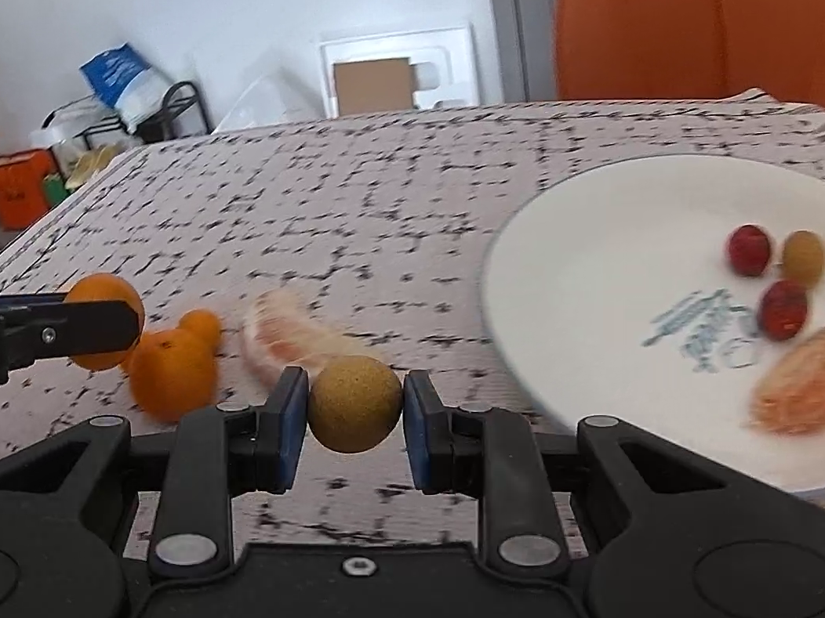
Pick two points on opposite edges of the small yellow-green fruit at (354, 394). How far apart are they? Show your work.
Actual span: about 2.1 cm
Edge pixels: (354, 356), (354, 453)
Span in the image = 453 - 356 = 97 px
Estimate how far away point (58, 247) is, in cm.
43.2
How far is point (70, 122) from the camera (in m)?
1.912
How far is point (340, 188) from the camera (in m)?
0.401
